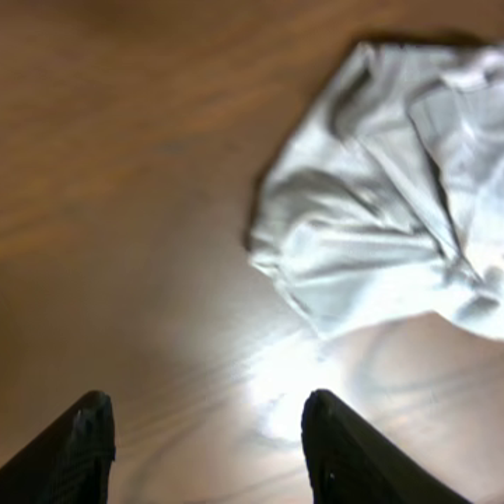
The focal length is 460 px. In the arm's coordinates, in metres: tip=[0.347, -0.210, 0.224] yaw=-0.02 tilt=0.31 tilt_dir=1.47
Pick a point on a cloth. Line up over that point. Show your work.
Cloth: pixel (455, 196)
Spot straight below the gripper: (200, 251)
Offset right in the picture ~ 0.178 m
Offset up in the picture ~ 0.041 m
Picture right, in the arm's axes = (cos(yaw), sin(yaw)) = (cos(-0.02), sin(-0.02)) = (1.000, -0.020)
Picture up, in the arm's axes = (-sin(yaw), cos(yaw)) = (0.020, 1.000)
Move = offset right * picture right + offset up * picture up = 0.178 * (1.000, -0.020) + 0.041 * (0.020, 1.000) = (0.179, 0.037) m
Target = tip + move = (0.347, -0.210) + (0.179, 0.037) = (0.526, -0.173) m
Distance to move = sqrt(0.179**2 + 0.037**2) = 0.183 m
Lined up to begin with (within 0.02 m)? 0.183 >= 0.02, so no
